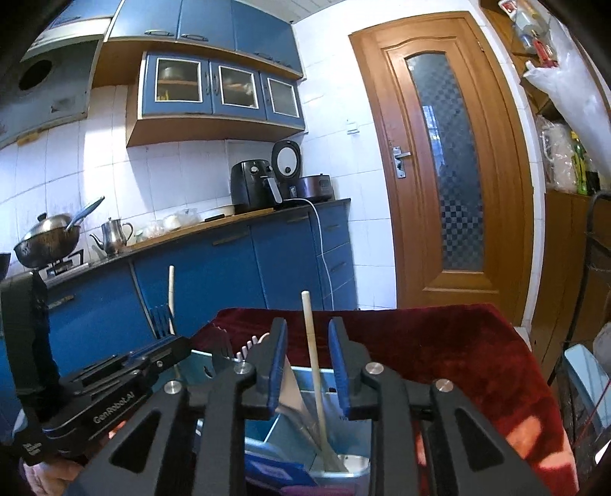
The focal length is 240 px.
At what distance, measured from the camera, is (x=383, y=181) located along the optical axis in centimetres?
126.0

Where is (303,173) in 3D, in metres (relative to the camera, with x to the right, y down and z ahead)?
(-0.023, -0.645, 1.571)

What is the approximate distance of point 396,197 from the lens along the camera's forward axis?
4.017ft

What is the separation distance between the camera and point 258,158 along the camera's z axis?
1.490 m

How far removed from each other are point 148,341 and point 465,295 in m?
1.510

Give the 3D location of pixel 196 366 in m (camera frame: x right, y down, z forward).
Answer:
(-0.107, 0.098, 0.194)

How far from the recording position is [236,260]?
84.0cm

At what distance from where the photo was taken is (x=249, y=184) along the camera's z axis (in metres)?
1.097

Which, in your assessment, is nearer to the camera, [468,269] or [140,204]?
[140,204]

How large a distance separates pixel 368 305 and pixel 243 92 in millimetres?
1576

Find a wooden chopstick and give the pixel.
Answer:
(314, 366)

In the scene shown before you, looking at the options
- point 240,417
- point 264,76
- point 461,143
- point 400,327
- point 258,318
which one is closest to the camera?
point 240,417

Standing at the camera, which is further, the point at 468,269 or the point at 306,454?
the point at 468,269

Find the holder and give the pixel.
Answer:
(352, 438)

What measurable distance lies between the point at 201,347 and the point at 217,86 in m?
1.192

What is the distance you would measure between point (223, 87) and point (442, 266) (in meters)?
1.554

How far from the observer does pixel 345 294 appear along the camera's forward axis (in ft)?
4.869

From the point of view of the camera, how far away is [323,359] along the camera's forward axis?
310 mm

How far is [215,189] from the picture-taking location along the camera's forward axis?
4.157 ft
